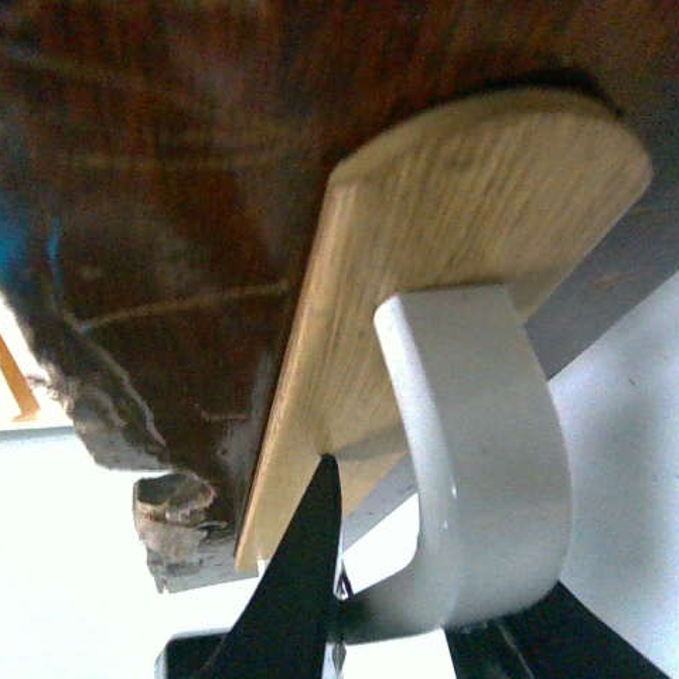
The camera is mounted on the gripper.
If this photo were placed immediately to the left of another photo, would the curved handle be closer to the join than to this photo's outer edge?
yes

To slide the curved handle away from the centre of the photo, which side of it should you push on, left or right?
left

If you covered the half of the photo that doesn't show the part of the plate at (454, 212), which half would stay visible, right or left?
right

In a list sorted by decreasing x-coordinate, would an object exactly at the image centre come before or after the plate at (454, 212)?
after

